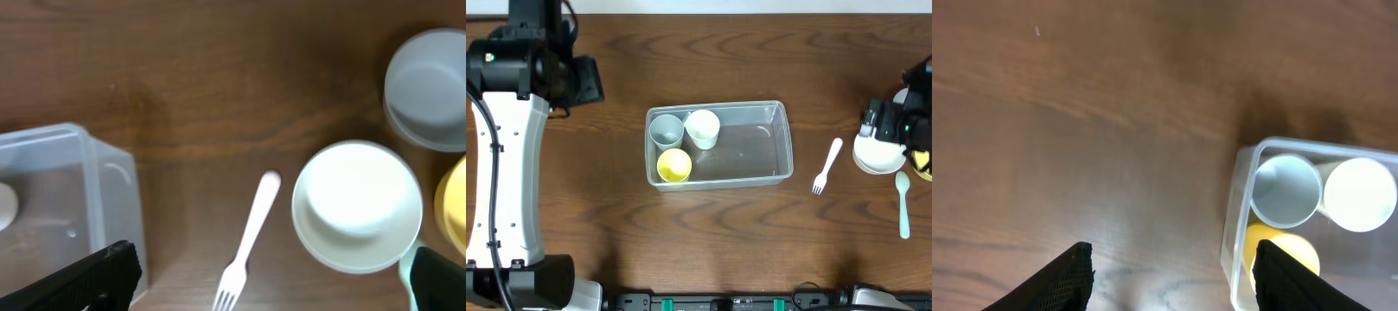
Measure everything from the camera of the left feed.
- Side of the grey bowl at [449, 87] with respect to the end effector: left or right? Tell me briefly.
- Right.
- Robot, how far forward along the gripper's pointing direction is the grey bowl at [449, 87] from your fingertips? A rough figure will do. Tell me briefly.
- Estimated 255 millimetres.
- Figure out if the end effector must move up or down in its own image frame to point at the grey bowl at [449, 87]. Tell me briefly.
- I'd say up.
